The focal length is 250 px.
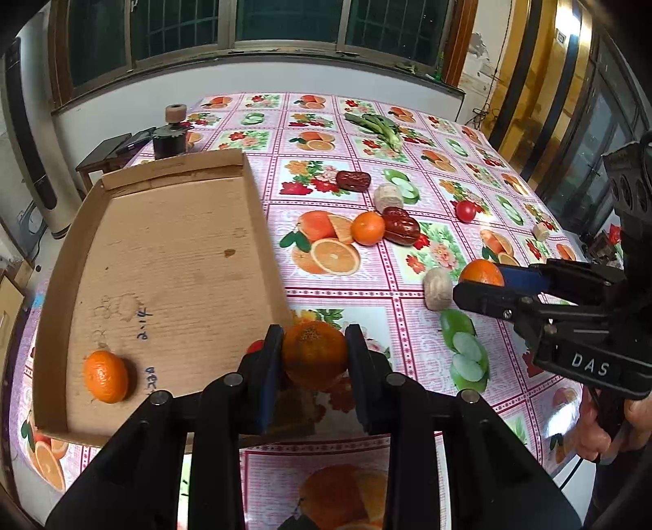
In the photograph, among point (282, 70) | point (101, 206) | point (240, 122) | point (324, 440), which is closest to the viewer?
point (324, 440)

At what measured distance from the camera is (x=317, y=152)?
37.2cm

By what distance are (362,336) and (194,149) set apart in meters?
0.413

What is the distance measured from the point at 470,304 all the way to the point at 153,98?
1.698m

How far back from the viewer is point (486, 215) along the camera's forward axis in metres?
0.327

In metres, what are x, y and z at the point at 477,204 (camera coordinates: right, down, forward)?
(0.273, -0.104, 0.343)

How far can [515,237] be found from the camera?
0.999 feet

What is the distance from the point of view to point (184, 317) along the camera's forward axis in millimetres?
173

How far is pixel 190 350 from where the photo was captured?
158 mm

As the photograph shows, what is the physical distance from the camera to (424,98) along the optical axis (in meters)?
1.122

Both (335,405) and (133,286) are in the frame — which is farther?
(133,286)

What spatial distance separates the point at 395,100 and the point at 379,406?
153.6cm

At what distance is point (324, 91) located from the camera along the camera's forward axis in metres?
1.122

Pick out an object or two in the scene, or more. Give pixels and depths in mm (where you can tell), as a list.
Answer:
- cardboard tray (253,195): 243 mm
- fruit-print tablecloth (440,246): 266 mm
- red tomato (254,345)
- dark jar (170,138): 283 mm

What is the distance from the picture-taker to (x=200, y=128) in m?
0.421

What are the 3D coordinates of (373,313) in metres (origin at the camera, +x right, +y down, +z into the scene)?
(0.050, 0.038, 0.203)

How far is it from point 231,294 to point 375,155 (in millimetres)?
338

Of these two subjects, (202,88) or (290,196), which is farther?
(202,88)
